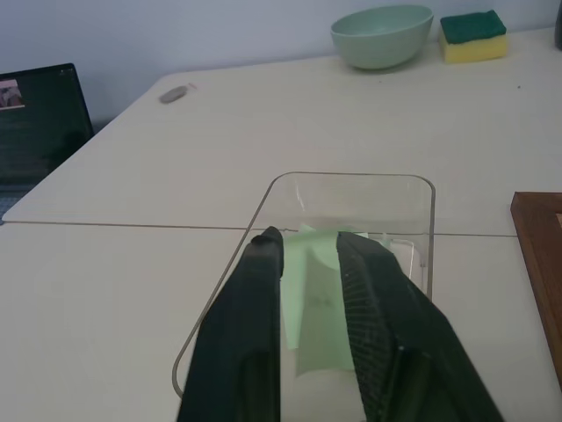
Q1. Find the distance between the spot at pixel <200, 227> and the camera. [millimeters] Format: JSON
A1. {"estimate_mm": 304}

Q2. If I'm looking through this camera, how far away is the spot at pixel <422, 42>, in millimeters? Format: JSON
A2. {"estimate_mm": 474}

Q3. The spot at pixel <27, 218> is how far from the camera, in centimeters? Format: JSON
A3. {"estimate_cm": 39.0}

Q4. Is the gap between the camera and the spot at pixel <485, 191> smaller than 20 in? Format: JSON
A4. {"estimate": true}

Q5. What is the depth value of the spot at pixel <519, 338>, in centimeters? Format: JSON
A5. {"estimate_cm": 17.3}

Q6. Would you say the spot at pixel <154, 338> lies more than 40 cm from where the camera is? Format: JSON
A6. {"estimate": false}

